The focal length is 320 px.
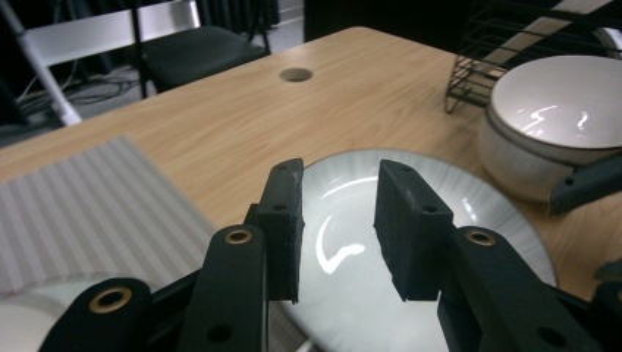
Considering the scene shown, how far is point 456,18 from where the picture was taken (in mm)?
1248

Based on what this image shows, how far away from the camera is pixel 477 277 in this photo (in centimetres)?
5.7

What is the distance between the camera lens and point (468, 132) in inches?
14.36

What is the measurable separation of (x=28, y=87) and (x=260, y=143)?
5.600 ft

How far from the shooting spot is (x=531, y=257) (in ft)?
0.666

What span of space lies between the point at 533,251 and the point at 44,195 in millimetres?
395

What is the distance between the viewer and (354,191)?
0.882ft

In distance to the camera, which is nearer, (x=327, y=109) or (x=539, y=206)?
(x=539, y=206)

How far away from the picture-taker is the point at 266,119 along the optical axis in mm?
384

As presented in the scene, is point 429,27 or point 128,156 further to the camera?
point 429,27

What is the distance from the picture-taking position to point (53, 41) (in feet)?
4.577

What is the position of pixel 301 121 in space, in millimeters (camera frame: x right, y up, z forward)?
(-11, 66, 381)

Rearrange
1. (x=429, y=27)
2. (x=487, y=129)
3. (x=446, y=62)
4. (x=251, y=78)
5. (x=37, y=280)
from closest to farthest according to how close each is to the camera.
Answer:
1. (x=37, y=280)
2. (x=487, y=129)
3. (x=251, y=78)
4. (x=446, y=62)
5. (x=429, y=27)

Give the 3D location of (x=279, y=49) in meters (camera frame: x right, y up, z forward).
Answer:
(-0.218, 0.880, 2.191)

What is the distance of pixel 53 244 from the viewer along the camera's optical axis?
0.247 metres

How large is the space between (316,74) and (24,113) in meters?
1.402

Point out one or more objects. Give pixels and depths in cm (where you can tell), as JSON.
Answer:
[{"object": "black wire rack", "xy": [514, 37]}, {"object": "white bowl", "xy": [558, 118], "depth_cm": 25.6}]

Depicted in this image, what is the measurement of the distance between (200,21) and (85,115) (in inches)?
35.13
